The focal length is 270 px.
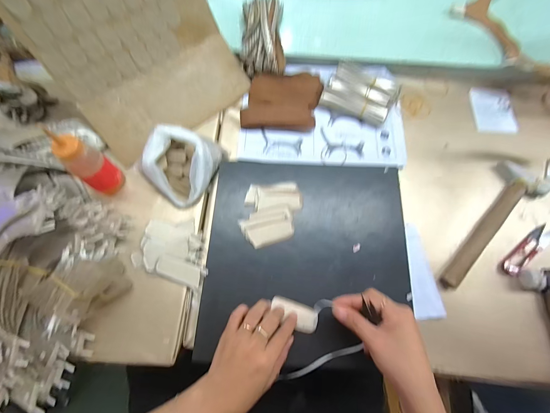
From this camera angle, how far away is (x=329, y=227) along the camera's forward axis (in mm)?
418

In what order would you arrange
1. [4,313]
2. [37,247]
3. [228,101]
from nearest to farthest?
[4,313] → [37,247] → [228,101]

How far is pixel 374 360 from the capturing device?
293 mm

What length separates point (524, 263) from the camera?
41.5 centimetres

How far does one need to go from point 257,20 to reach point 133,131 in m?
0.301

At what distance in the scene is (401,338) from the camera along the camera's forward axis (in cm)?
28.8

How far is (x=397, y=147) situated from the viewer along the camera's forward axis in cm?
49.0

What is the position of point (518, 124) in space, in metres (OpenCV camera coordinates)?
(0.462, -0.155, 0.510)

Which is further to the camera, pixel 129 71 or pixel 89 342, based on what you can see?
pixel 129 71

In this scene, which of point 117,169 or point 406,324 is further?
point 117,169

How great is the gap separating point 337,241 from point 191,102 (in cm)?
36.4

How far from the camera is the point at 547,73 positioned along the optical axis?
1.609 feet

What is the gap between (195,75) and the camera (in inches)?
19.56

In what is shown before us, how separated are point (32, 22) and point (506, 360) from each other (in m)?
0.798

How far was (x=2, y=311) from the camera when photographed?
1.119ft

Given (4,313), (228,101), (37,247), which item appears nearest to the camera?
(4,313)

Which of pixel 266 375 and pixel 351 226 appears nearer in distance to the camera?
pixel 266 375

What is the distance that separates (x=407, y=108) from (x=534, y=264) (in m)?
0.333

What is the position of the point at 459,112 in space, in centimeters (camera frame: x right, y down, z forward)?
(35.6, -18.1, 51.8)

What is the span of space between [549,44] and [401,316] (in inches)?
26.19

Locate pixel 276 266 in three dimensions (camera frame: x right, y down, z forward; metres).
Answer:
(0.003, 0.090, 0.403)

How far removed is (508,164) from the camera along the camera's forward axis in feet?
1.519

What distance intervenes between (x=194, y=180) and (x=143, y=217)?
0.101 metres
